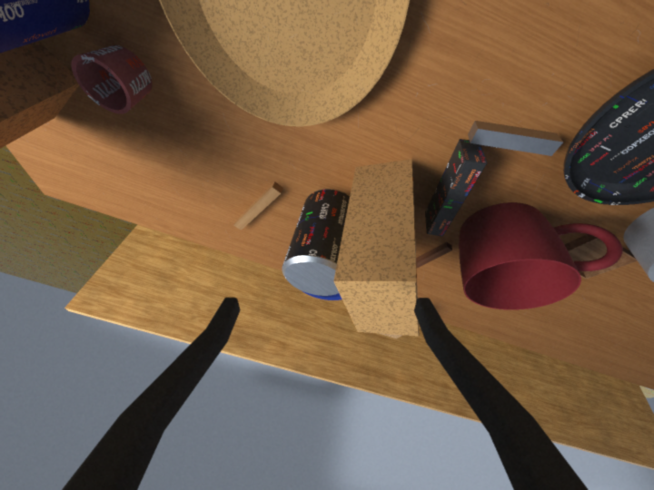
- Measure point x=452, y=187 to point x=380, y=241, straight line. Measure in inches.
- 3.8 in
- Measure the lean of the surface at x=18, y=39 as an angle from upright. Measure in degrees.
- 1 deg
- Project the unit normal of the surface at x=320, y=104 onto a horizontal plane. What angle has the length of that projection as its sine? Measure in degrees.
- 38 deg
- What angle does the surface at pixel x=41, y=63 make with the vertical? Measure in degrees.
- 0 deg
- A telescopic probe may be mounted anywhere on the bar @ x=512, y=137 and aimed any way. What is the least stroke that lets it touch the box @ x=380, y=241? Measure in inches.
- 2.1 in
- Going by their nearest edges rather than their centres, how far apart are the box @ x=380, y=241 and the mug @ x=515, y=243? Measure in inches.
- 2.0 in
